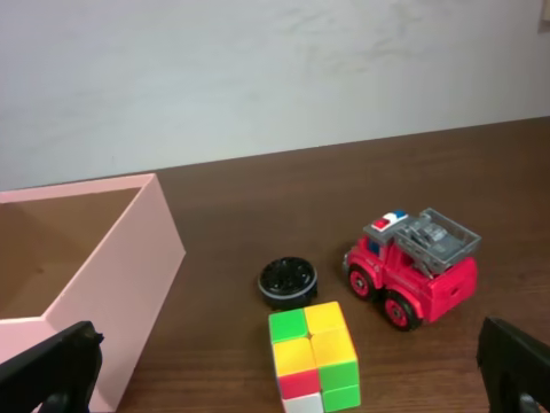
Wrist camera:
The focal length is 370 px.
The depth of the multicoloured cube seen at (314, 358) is 22.6 centimeters.
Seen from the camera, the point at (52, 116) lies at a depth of 62.4 centimeters.
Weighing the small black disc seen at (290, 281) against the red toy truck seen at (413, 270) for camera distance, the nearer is the red toy truck.
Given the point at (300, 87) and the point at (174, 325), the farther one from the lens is the point at (300, 87).
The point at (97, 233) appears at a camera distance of 41.7 centimeters.
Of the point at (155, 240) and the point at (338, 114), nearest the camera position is the point at (155, 240).
